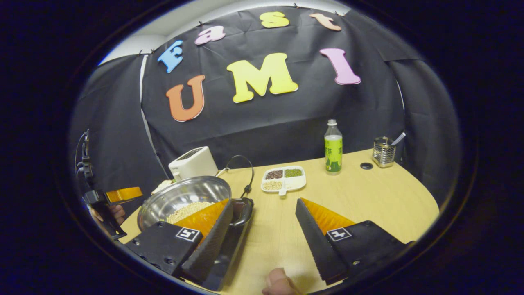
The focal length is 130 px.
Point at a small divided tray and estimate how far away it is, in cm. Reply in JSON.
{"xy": [284, 183], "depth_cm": 44.1}
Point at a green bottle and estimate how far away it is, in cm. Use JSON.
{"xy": [333, 135], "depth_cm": 39.0}
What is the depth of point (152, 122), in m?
0.661
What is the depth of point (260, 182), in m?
0.504
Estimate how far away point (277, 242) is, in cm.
22.0
